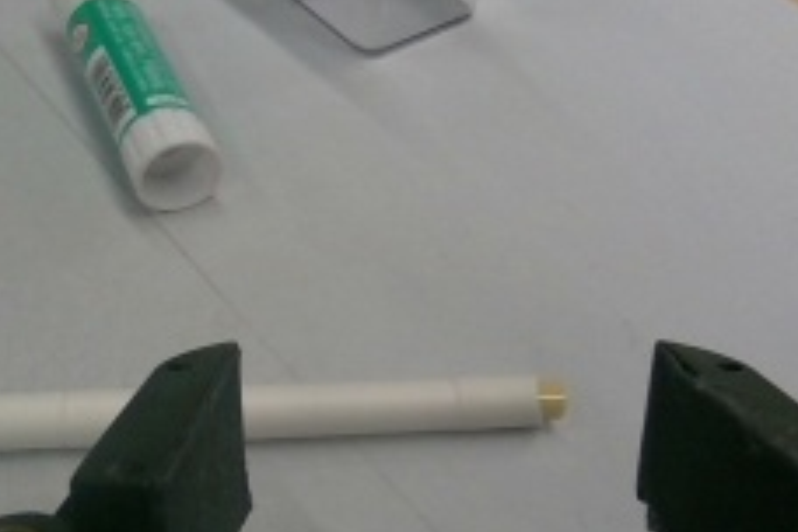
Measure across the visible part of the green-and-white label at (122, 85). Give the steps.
Physical span: about 2.4 cm
Edge pixels: (92, 100), (168, 64)
Span in the image = sqrt((168 - 92)^2 + (100 - 64)^2) = 84 px
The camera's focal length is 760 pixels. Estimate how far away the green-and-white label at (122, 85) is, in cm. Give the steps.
Depth = focal length * physical span / span in the image = 760 * 2.4 / 84 = 21.7 cm
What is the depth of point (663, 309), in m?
0.22
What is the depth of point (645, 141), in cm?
26.6
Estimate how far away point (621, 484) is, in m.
0.19
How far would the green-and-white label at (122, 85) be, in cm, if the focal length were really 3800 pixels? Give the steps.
Depth = focal length * physical span / span in the image = 3800 * 2.4 / 84 = 108.6 cm
